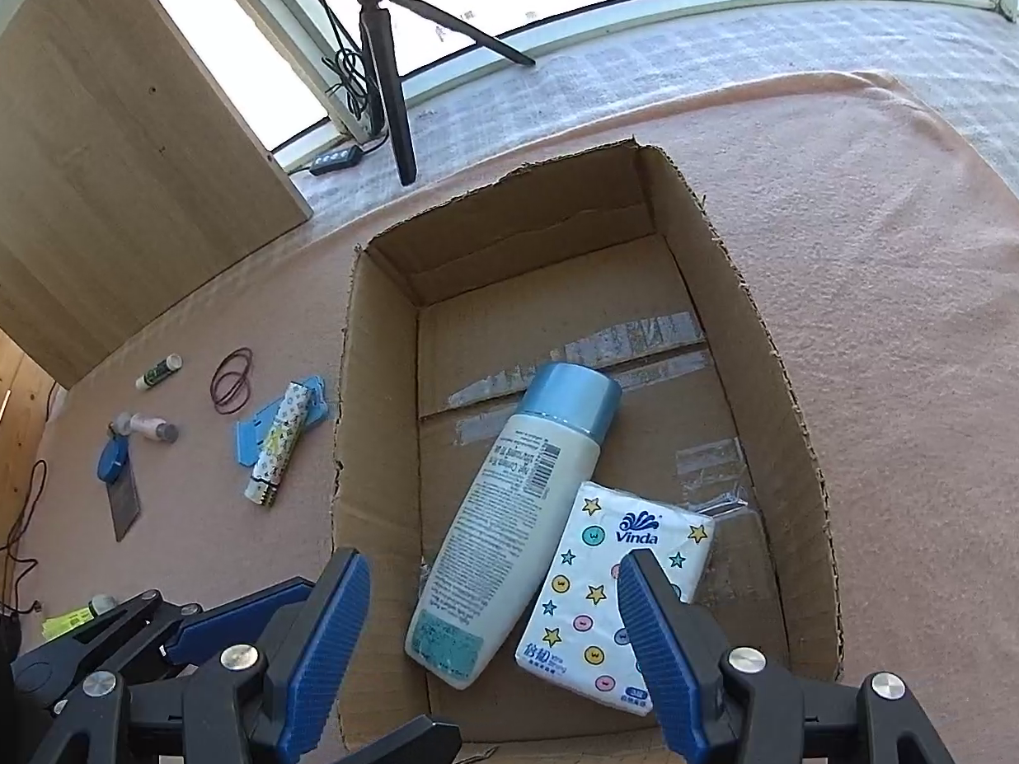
length the blue cap at pixel x=573, y=396 please
approximately 1.6 in
Estimate depth: the blue cap at pixel x=573, y=396.
approximately 8.3 in
How far is the tripod at pixel x=376, y=65 located from the glue stick at pixel x=289, y=418?
approximately 11.5 in
Range to the cardboard box at pixel x=592, y=258?
approximately 10.6 in
